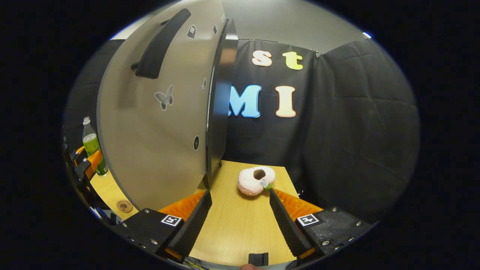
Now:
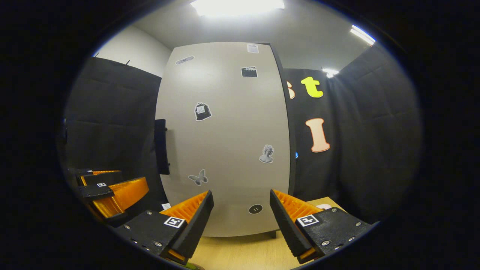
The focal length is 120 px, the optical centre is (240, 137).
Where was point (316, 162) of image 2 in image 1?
[278, 127]
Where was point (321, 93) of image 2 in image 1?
[300, 66]
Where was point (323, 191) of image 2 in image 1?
[282, 159]
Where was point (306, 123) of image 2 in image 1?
[276, 88]
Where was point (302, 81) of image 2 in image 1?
[283, 54]
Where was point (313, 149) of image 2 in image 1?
[278, 113]
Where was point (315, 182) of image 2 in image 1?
[274, 147]
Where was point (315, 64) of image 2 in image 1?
[304, 43]
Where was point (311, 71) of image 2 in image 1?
[298, 48]
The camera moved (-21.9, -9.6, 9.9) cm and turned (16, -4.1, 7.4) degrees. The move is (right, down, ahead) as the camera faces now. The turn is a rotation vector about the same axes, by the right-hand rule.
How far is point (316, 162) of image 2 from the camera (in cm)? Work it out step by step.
In image 1: (278, 127)
Lens distortion: too large to triangulate
Depth by eye: about 73.6 cm
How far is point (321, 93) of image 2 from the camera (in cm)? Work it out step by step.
In image 1: (300, 66)
Lens distortion: too large to triangulate
Depth by eye: about 87.9 cm
